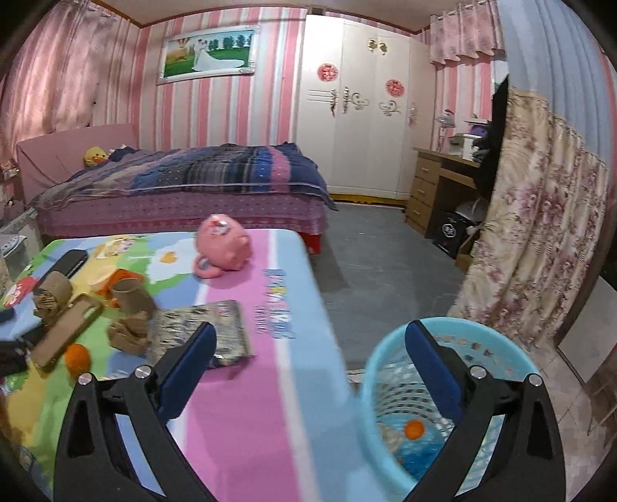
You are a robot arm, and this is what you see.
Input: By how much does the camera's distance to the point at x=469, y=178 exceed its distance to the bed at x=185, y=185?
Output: It's 1.0 ft deeper.
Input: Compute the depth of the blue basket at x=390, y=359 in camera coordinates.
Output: The depth is 0.8 ft.
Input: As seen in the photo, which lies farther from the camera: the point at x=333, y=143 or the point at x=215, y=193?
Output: The point at x=333, y=143 sits farther back.
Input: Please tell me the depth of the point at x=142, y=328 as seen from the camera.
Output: Depth: 0.7 ft.
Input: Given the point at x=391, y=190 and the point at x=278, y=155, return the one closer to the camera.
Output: That's the point at x=278, y=155.
